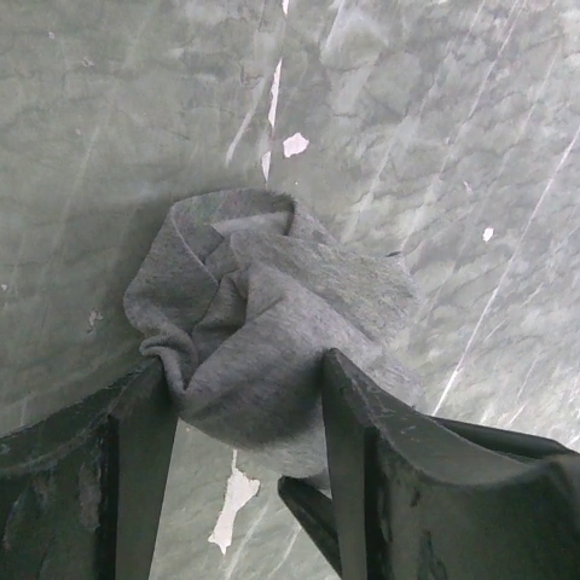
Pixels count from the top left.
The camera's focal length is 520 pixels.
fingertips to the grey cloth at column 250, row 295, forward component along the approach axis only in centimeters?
0.8
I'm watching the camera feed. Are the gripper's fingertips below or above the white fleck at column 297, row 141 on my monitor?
Below.
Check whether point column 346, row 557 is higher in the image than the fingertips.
No.
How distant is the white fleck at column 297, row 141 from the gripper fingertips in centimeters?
6.3
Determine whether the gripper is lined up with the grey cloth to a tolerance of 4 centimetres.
Yes.
